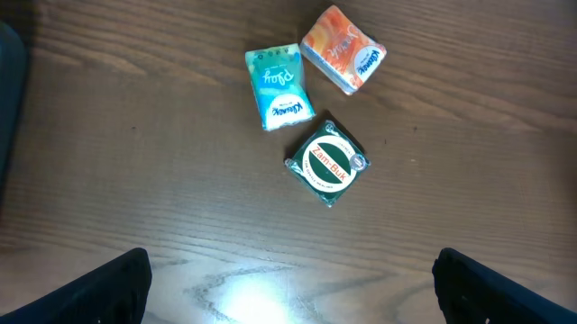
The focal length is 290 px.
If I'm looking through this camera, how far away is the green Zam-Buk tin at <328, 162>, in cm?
29.0 centimeters
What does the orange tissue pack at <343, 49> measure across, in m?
0.074 meters
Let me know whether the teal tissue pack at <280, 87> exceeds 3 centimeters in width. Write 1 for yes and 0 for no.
1
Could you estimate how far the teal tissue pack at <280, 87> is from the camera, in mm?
274 millimeters
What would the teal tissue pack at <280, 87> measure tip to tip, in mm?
74 millimeters
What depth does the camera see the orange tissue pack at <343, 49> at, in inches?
11.2 inches
